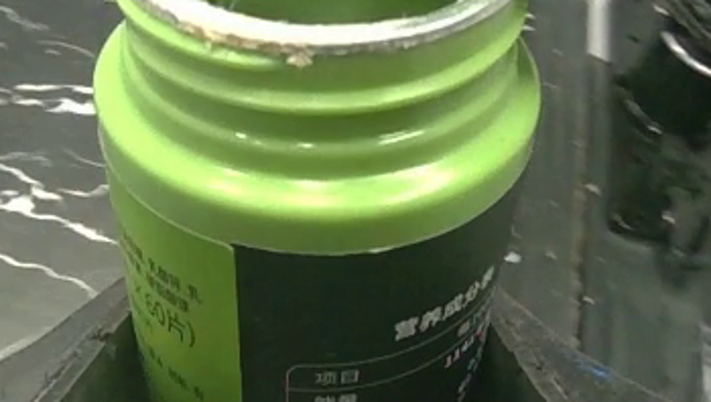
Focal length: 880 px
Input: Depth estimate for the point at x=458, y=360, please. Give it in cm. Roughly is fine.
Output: Approximately 11 centimetres.
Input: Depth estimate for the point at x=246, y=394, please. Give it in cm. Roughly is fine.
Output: Approximately 10 centimetres.
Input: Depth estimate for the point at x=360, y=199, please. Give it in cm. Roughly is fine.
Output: Approximately 8 centimetres.
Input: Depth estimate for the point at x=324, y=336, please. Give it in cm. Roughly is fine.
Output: Approximately 9 centimetres.
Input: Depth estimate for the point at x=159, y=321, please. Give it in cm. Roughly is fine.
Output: Approximately 10 centimetres.
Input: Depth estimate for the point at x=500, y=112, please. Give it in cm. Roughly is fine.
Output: Approximately 9 centimetres.
